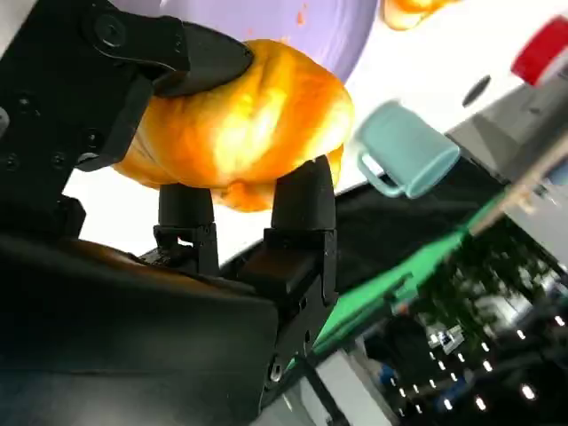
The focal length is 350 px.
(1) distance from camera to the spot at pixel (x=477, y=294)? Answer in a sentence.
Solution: I'd estimate 3.66 meters.
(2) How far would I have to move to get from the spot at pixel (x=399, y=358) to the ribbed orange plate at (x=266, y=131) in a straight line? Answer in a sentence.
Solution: This photo doesn't show any ribbed orange plate.
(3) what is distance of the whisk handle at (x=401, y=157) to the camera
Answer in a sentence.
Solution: I'd need a view that shows the whisk handle, and this one doesn't.
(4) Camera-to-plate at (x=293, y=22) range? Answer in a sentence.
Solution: That's 0.24 meters.
